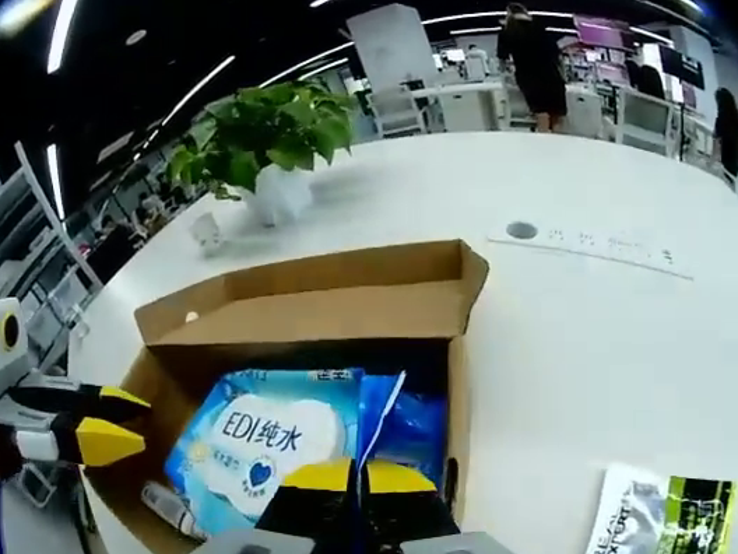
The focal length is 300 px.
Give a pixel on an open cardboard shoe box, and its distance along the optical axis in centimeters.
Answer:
(460, 381), 12.4 centimeters

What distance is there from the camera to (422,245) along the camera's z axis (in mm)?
298

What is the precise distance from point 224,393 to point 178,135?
6512 mm

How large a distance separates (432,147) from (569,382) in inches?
29.16

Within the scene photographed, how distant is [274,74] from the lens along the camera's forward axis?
4777mm

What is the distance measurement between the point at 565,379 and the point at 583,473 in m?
0.08

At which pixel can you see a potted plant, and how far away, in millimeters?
(264, 136), 462 millimeters

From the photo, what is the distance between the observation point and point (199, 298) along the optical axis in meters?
0.32

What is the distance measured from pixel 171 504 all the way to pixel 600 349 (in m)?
0.39

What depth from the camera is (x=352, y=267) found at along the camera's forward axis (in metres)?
0.33

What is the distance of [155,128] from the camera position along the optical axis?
4.27 m

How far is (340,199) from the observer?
0.62 metres

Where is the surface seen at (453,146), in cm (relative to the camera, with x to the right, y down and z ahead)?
(23.1, -36.4, 73.3)

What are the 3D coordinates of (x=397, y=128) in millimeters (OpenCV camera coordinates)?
(318, -1612, 2885)

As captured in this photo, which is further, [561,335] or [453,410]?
[561,335]

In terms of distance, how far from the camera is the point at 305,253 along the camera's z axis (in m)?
0.47

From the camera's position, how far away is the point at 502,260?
1.048ft

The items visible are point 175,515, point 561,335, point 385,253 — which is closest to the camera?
point 175,515
